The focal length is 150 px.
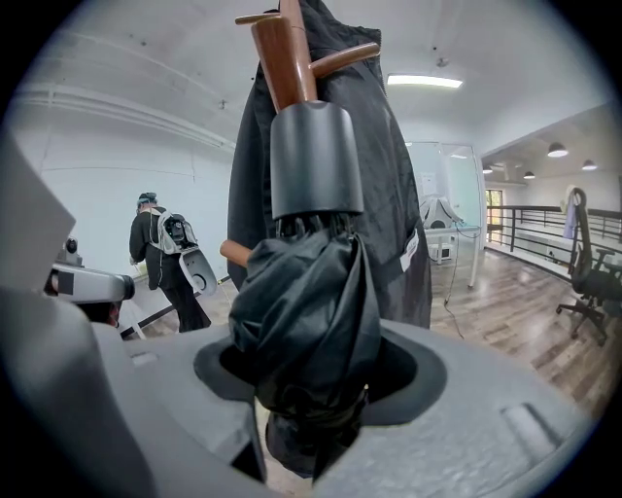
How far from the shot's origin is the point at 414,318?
14.8 cm

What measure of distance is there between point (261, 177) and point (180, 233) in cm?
20.7

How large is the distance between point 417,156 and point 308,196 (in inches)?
149.47

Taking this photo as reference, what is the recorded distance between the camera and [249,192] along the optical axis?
0.688ft

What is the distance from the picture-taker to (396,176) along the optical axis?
12.2 centimetres

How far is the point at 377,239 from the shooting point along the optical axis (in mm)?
113

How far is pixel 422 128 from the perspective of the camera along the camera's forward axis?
7.411ft

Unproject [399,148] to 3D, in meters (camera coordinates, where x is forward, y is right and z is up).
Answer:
(0.137, 0.101, 0.115)

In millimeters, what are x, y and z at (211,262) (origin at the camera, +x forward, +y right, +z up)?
(2646, -2063, -302)

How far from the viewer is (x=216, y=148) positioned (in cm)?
258.2

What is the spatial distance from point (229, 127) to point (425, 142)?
172.28 inches

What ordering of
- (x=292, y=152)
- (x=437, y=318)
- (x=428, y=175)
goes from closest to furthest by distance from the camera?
(x=292, y=152)
(x=437, y=318)
(x=428, y=175)

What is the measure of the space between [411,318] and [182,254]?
1.246 feet

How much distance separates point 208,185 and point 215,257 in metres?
1.511

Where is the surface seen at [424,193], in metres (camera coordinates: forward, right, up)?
(2.562, 2.358, 1.147)

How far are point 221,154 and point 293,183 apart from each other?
156.21 inches

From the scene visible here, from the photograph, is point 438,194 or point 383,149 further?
point 438,194

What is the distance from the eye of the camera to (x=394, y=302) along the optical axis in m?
0.119

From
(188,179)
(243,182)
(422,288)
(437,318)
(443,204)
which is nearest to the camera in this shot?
(422,288)

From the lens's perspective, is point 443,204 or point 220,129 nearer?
point 443,204

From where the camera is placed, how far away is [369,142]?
0.107 m

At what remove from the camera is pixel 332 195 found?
8.3 centimetres

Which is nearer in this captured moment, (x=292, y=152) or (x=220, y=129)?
(x=292, y=152)
